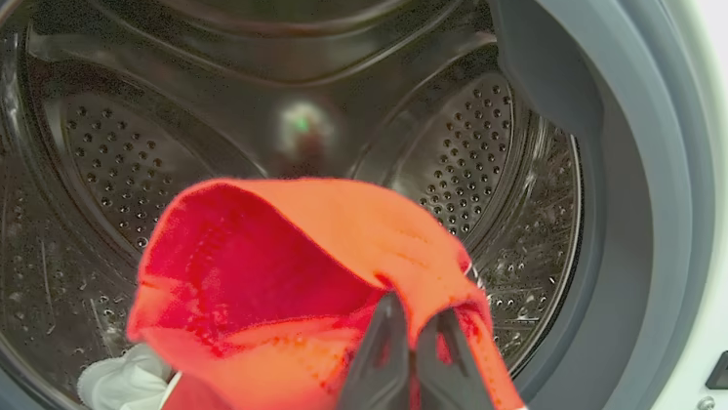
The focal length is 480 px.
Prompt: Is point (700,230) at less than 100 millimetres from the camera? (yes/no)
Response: no

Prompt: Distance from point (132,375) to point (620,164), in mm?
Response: 248

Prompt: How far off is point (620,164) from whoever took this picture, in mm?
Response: 149

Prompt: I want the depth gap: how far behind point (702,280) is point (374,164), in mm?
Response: 295

